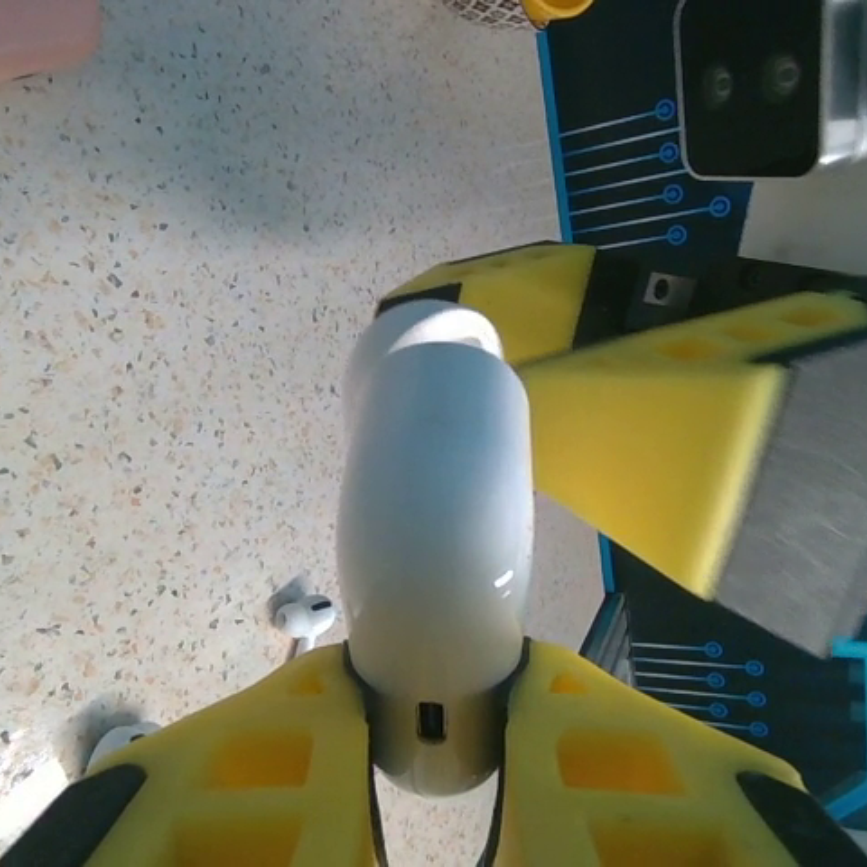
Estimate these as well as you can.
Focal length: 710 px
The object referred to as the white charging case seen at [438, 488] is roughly 6.1 cm long.
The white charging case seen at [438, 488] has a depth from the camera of 6.8 cm.
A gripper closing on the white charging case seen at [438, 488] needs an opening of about 2.0 cm.
